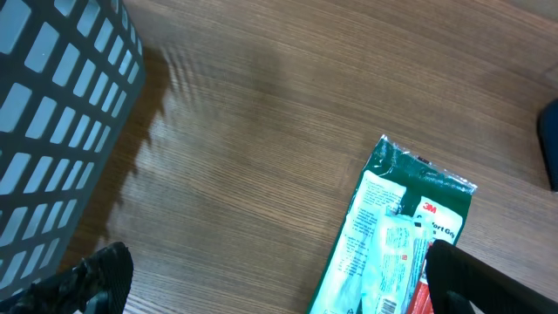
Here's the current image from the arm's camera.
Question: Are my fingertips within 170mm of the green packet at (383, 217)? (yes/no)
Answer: no

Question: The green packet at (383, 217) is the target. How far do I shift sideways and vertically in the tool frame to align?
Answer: right 106mm, down 110mm

